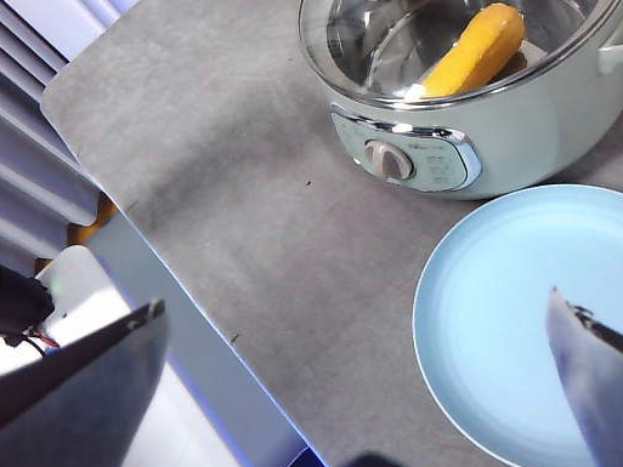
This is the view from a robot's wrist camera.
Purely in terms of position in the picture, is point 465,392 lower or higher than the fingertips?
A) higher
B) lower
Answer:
B)
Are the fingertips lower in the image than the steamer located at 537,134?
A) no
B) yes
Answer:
B)
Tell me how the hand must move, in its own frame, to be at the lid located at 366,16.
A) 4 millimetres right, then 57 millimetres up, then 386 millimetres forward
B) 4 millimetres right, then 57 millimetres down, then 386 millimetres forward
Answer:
A)
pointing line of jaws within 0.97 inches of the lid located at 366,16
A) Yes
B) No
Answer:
B)
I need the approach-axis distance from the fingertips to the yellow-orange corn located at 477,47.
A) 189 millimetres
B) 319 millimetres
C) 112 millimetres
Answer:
B)
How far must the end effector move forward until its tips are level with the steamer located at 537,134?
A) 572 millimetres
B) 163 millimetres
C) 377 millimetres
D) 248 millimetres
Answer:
D)
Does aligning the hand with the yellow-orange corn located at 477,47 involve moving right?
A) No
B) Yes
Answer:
B)
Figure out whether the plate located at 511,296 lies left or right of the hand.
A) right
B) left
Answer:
A)
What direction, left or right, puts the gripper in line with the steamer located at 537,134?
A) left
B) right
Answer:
B)
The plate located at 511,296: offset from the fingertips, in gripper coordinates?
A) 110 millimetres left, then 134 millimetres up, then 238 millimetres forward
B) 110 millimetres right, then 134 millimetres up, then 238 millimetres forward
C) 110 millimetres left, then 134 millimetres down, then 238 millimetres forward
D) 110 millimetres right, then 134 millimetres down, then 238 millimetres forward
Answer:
D)
